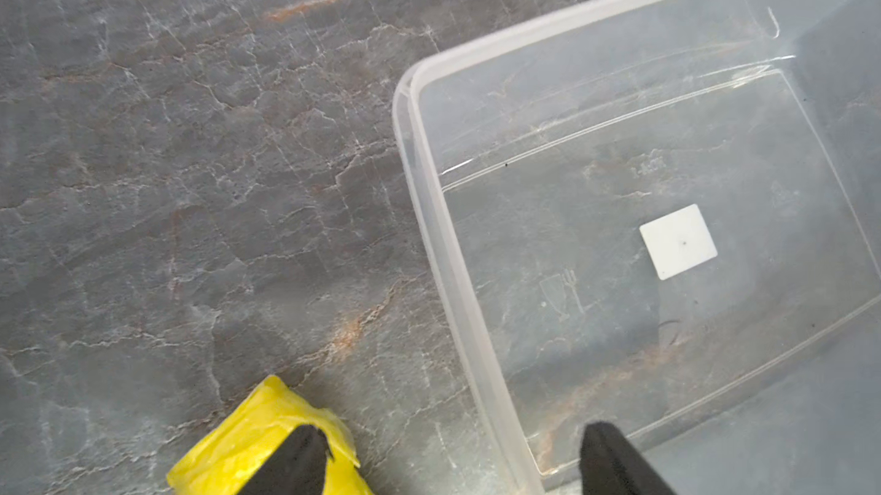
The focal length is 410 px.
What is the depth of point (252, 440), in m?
0.15
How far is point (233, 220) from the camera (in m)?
0.21
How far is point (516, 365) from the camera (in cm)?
21.4
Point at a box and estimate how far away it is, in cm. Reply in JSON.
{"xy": [746, 155], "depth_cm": 25.6}
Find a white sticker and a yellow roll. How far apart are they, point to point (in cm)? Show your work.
White sticker: at (679, 241), depth ≈ 23.9 cm
Yellow roll: at (234, 462), depth ≈ 14.8 cm
Difference in the image plane ≈ 22.0 cm
Depth difference = 23.9 - 14.8 = 9.1 cm
Straight-line distance = √(difference in the image plane² + depth difference²) = √(22.0² + 9.1²) = 23.8 cm
